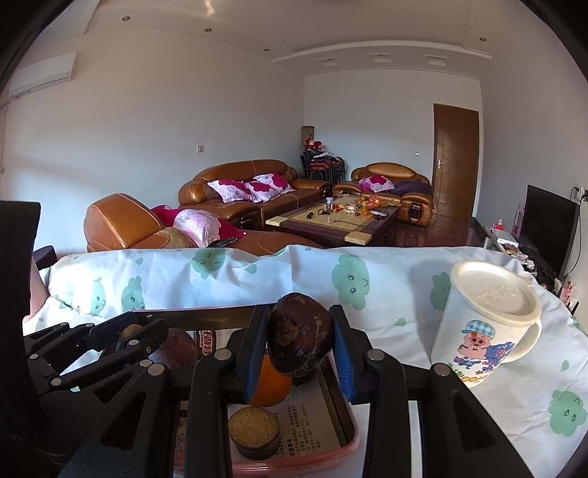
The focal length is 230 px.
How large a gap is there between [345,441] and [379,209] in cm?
207.8

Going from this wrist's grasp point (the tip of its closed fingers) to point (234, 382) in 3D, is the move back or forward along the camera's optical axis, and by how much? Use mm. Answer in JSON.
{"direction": "back", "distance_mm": 63}

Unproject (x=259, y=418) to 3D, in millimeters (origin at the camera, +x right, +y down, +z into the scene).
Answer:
(-24, 108, 118)

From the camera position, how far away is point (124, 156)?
5.519ft

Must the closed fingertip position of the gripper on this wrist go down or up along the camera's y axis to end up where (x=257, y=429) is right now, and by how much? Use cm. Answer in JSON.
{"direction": "down", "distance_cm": 7.5}

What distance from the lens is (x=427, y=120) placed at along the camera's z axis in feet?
10.032

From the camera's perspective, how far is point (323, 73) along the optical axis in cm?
352.7

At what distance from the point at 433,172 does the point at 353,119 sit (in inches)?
71.29

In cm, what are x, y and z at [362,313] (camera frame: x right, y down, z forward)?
(7.4, 6.7, 24.0)

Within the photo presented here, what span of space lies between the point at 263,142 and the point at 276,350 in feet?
12.517

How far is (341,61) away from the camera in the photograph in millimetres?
2951

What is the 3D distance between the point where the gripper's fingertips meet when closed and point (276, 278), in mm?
124

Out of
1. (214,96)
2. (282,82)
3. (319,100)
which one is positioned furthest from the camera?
(319,100)

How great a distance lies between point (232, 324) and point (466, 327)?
8.56 inches

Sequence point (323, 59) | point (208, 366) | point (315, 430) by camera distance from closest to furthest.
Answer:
point (208, 366) < point (315, 430) < point (323, 59)

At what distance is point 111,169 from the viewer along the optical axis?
1595 millimetres

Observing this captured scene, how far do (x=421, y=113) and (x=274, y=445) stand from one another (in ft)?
15.064

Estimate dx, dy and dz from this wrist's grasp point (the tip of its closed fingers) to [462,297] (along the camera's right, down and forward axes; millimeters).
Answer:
(122, -4, 4)

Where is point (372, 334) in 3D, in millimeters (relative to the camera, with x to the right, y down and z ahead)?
(82, 88, 224)

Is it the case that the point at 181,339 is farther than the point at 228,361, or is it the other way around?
the point at 181,339

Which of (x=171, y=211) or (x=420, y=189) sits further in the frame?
(x=420, y=189)

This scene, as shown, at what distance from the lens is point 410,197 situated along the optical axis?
285.3 cm

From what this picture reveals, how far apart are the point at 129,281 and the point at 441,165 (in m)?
4.485

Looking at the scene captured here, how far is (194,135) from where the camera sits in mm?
2352

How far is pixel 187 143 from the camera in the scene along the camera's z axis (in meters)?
2.310

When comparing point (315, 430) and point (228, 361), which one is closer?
point (228, 361)

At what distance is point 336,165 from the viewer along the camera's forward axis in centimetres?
390.5
